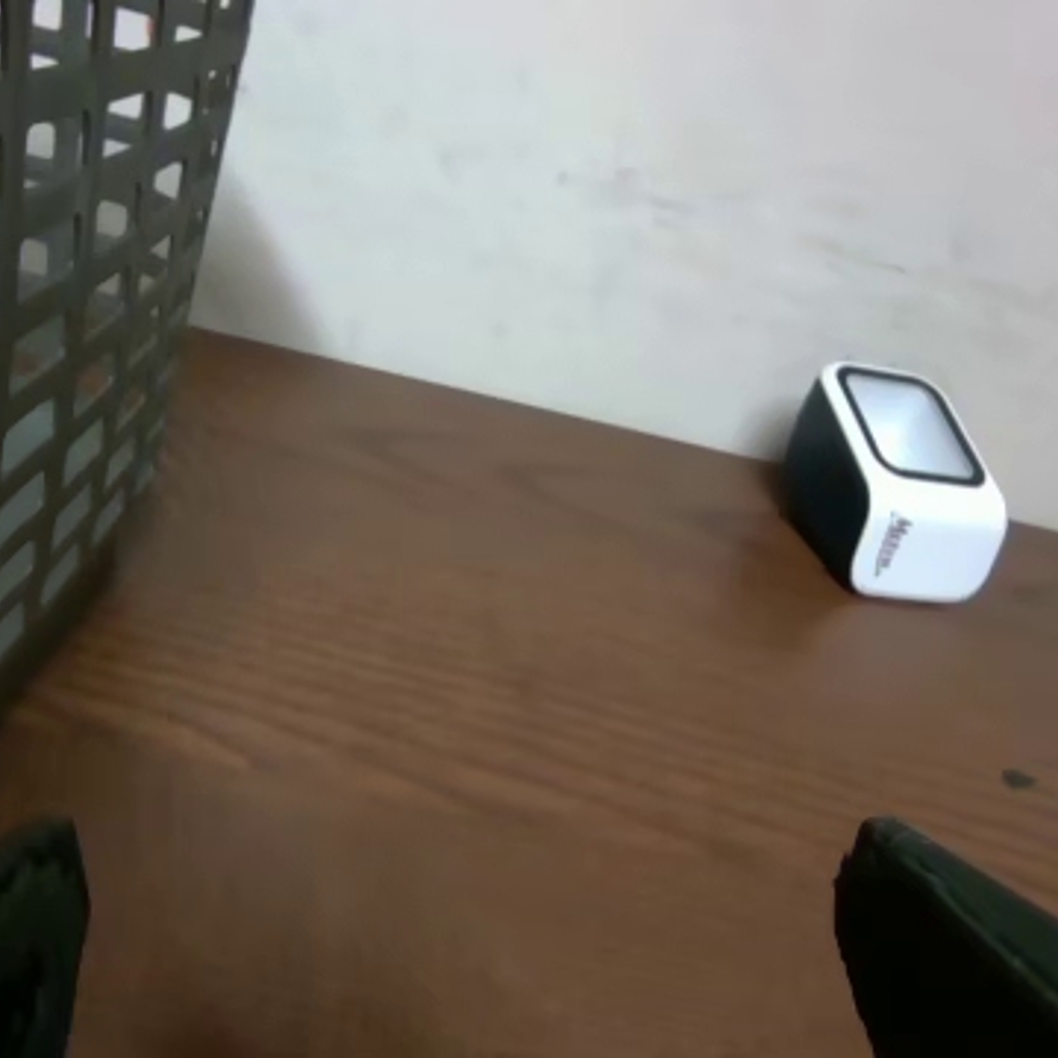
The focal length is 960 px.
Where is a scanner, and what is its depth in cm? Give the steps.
Position in the image: (894, 483)
Opposite edges: (787, 450), (1005, 528)
Size in pixels = sqrt((1005 - 787)^2 + (528 - 450)^2) = 232 px
Real size ≈ 12.4 cm
Depth = focal length * real size / size in pixels = 960 * 12.4 / 232 = 51.3 cm
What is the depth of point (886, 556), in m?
0.497
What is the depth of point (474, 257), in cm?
58.1
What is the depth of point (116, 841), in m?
0.286
